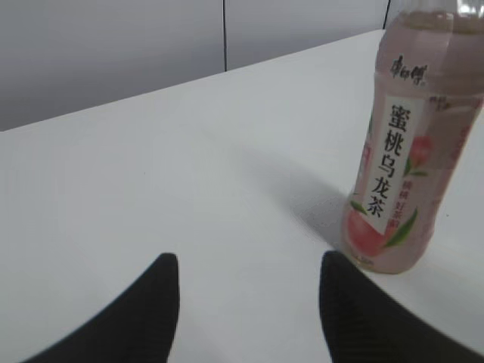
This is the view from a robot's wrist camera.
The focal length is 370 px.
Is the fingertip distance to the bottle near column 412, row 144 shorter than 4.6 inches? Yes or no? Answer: No.
